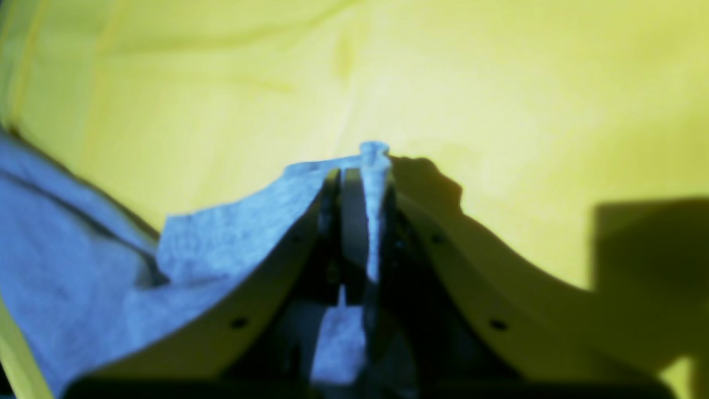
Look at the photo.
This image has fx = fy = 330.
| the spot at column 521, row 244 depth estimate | 100 mm |
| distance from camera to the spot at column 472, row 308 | 60 mm |
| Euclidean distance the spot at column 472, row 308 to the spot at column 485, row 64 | 86 mm |
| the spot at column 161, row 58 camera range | 216 mm |
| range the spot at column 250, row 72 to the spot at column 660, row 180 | 172 mm |
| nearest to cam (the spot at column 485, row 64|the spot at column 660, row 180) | the spot at column 660, row 180 |
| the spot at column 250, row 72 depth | 171 mm |
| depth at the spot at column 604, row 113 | 92 mm |
